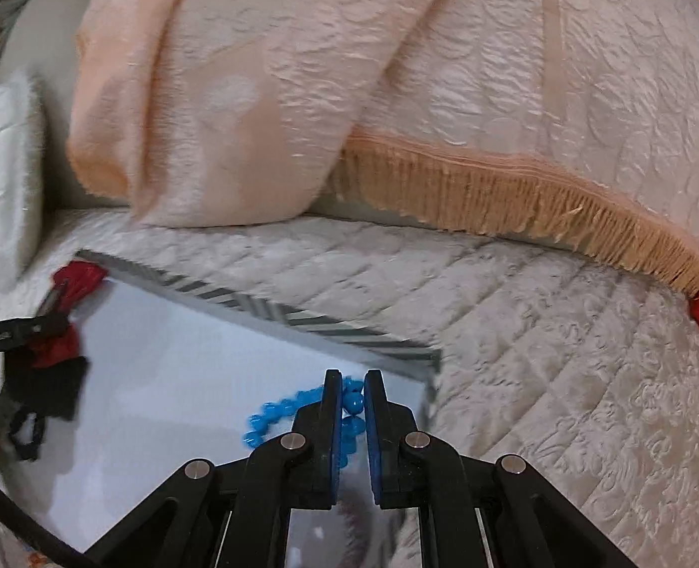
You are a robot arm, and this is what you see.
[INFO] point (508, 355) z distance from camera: 159 millimetres
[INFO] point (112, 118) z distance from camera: 185 millimetres
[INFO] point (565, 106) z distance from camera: 115 millimetres
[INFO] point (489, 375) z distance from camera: 153 millimetres
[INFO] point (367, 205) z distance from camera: 212 millimetres
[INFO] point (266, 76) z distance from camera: 148 millimetres
